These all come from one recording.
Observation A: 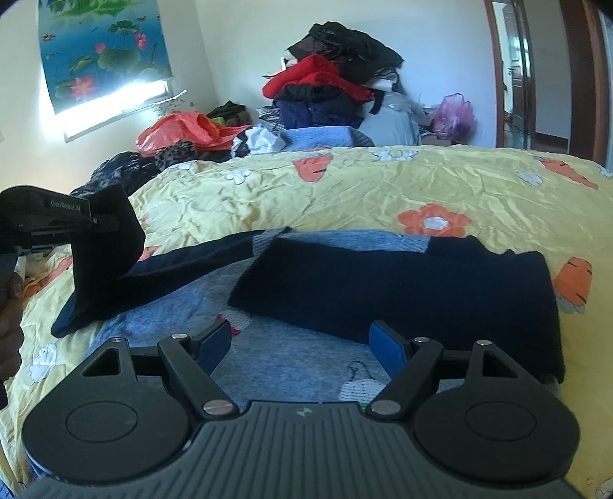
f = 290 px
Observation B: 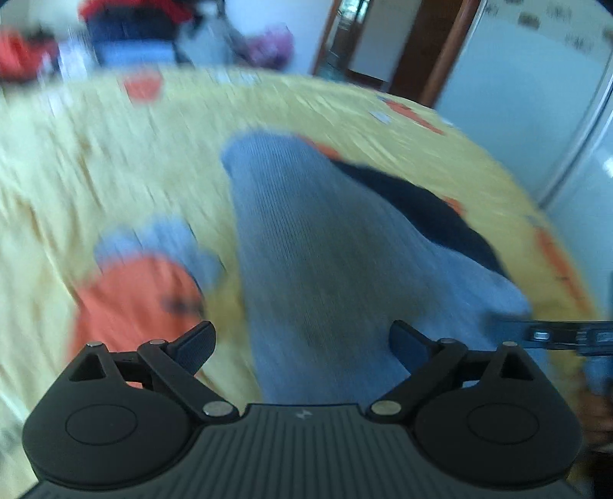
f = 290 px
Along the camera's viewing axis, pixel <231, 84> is forty-five centimetres out.
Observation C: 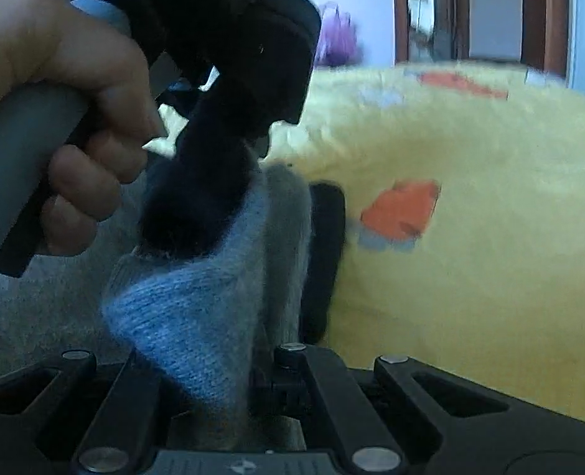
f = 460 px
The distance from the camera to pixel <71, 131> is thirteen centimetres.
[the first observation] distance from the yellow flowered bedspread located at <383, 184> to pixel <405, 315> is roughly thirty-one centimetres
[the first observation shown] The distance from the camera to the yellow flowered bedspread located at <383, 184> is forty-six centimetres.
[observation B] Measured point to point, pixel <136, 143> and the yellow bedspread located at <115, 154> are three centimetres apart.
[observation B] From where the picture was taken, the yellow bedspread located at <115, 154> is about twenty-six centimetres away.
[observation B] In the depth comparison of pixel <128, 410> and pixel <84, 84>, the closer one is pixel <128, 410>.
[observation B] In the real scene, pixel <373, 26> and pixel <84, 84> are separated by three hundred ninety-six centimetres, point to point.
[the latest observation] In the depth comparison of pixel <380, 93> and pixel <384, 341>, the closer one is pixel <384, 341>.
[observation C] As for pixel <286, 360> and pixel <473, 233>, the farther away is pixel <473, 233>.
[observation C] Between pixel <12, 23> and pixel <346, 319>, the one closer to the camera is pixel <12, 23>.
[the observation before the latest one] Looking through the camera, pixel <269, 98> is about forty-four centimetres away.
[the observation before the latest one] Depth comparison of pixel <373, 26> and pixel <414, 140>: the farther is pixel <373, 26>.
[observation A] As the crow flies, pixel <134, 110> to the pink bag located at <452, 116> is two hundred forty-five centimetres.
